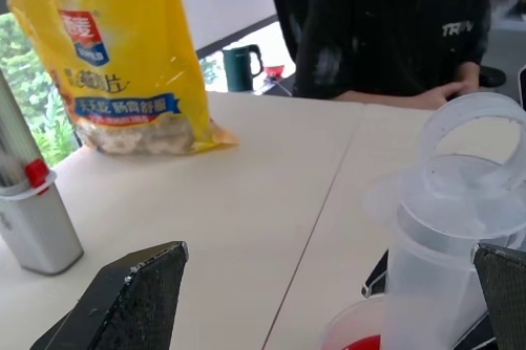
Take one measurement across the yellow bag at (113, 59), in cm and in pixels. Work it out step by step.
True span: about 17.4 cm
Endpoints: (53, 80), (188, 35)
Span in the image = sqrt((188 - 53)^2 + (80 - 35)^2) = 142 px
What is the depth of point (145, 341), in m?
0.074
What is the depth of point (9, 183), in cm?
32.9
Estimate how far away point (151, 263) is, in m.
0.080
